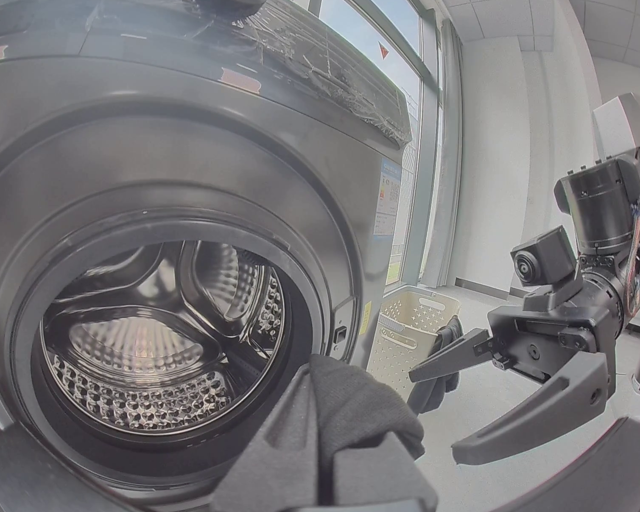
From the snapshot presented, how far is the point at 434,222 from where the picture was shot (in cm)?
194.5

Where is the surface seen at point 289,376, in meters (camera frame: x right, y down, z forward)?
(-0.044, 0.175, 0.294)

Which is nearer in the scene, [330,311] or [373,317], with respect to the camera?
[330,311]

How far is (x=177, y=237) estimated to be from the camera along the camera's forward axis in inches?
5.12

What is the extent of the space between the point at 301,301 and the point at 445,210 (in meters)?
2.105

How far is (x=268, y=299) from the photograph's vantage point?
1.701 feet

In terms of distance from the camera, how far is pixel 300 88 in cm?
15.5

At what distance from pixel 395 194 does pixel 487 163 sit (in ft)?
7.311

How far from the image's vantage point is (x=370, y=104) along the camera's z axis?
0.213 meters

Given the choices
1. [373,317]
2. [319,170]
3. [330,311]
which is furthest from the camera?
[373,317]

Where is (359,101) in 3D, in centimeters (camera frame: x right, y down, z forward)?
(4.1, -16.2, 19.9)

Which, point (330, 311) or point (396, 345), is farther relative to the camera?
point (396, 345)

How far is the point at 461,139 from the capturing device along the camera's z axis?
5.834ft

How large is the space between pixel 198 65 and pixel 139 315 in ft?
1.442

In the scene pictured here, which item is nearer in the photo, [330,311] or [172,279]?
[330,311]

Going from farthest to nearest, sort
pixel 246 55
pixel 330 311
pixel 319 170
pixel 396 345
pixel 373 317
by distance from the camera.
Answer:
pixel 396 345 → pixel 373 317 → pixel 330 311 → pixel 319 170 → pixel 246 55

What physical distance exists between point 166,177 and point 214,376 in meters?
0.505

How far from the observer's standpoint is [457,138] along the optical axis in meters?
1.740

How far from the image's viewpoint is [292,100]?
15.4 cm

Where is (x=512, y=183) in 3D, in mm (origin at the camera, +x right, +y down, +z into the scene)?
(1819, -676, 1605)

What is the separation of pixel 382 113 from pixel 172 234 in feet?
0.834

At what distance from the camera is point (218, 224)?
0.489 feet

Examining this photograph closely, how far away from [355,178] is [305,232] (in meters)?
0.085
